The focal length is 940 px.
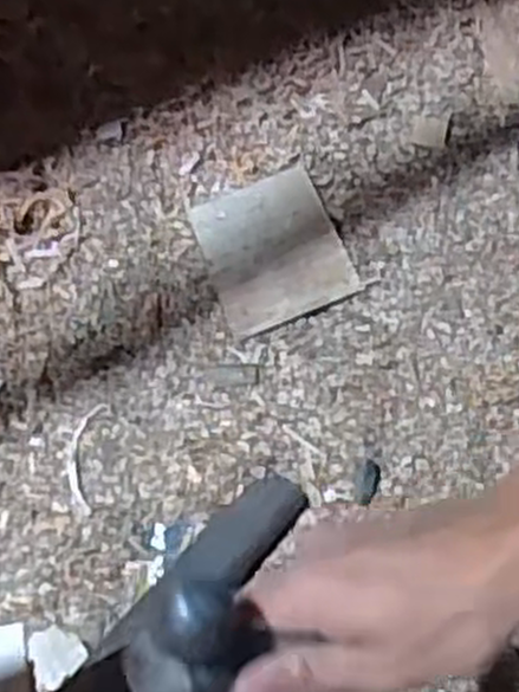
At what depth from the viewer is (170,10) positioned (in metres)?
0.770

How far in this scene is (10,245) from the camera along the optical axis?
74.2cm

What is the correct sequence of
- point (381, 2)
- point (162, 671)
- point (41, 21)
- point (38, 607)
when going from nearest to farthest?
1. point (162, 671)
2. point (38, 607)
3. point (41, 21)
4. point (381, 2)

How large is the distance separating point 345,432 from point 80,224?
0.873 ft

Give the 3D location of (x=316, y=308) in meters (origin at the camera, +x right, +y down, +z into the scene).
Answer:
(0.045, -0.030, 0.743)

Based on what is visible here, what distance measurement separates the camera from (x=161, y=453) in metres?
0.705

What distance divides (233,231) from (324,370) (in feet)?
0.443

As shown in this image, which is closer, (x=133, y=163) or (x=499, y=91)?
(x=133, y=163)

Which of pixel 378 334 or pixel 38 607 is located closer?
pixel 38 607

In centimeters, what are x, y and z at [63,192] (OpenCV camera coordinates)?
(-15.4, -12.2, 75.2)

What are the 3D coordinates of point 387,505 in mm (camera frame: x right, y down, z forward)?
(89, 111, 660)

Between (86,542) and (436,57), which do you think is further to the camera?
(436,57)

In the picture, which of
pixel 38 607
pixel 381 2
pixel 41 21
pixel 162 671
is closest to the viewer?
pixel 162 671

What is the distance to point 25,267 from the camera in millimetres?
745

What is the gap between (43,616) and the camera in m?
0.652

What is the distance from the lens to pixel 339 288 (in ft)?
2.436

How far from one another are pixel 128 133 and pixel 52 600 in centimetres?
36.0

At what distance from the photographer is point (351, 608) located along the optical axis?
34.3cm

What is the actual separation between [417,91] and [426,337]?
233 mm

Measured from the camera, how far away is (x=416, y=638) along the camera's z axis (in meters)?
0.339

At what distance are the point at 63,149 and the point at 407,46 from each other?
318 millimetres

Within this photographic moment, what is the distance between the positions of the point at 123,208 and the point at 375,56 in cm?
26.3

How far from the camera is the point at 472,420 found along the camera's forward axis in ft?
2.240
